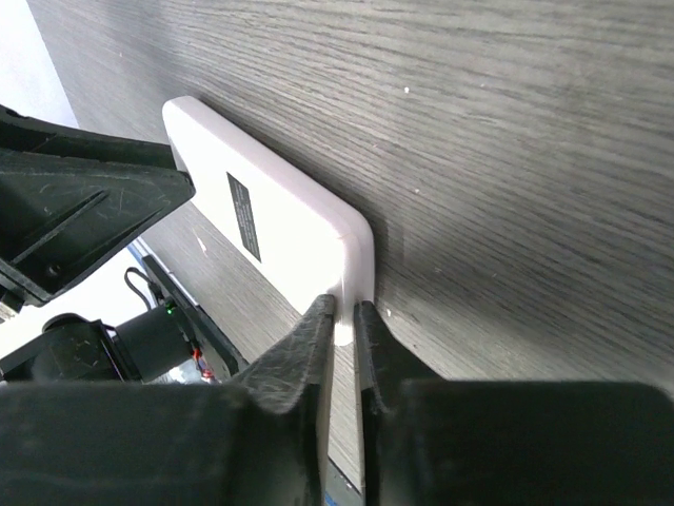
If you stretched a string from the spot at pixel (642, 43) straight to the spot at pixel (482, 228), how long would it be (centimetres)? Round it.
Approximately 5 centimeters.
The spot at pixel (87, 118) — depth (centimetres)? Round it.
Maybe 46 centimeters.
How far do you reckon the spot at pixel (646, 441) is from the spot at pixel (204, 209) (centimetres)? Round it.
They're about 21 centimeters apart.
